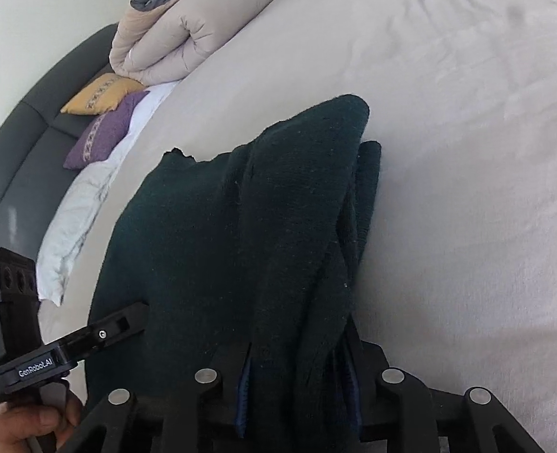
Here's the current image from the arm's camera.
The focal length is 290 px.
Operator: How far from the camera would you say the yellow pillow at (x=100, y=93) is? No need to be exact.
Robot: Approximately 119 cm.
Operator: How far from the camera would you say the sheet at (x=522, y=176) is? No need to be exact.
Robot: Approximately 9 cm.
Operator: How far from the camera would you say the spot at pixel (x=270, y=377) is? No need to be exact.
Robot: Approximately 9 cm.
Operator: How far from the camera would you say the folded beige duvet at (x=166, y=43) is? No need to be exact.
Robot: Approximately 102 cm.
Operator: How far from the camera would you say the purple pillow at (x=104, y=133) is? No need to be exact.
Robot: Approximately 112 cm.
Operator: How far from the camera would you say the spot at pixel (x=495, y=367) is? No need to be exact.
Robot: Approximately 6 cm.
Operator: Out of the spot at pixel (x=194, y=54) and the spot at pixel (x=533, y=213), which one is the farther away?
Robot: That would be the spot at pixel (x=194, y=54).
